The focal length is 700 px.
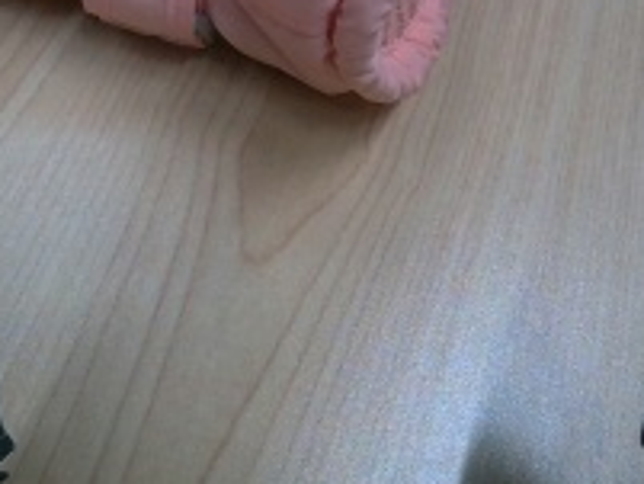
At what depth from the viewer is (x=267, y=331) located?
0.367 feet

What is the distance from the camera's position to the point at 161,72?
0.447ft

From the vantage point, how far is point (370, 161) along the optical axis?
13.4 centimetres

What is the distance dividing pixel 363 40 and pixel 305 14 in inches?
0.40

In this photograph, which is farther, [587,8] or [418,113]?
[587,8]

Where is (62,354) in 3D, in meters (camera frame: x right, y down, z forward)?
(-0.040, 0.017, 0.103)

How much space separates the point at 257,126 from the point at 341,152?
0.054ft

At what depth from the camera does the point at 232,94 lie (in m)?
0.136

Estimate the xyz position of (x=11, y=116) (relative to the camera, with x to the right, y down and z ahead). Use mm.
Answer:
(-57, -23, 124)

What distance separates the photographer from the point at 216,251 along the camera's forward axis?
0.118 metres

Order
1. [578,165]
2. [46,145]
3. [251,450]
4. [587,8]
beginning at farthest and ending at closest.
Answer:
[587,8] → [578,165] → [46,145] → [251,450]

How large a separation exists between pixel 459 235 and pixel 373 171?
0.065 feet

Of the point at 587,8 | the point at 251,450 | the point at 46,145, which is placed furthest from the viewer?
the point at 587,8

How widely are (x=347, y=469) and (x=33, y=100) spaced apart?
3.43 inches

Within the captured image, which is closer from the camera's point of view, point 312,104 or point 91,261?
point 91,261

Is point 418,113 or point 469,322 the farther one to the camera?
point 418,113

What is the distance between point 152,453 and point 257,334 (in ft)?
0.083

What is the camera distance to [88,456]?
96 mm

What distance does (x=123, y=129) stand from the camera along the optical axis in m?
0.127

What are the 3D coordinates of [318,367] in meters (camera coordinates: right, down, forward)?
(-0.001, 0.020, 0.110)

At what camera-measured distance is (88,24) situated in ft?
0.457

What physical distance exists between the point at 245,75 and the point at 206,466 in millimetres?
78

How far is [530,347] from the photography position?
0.120 m
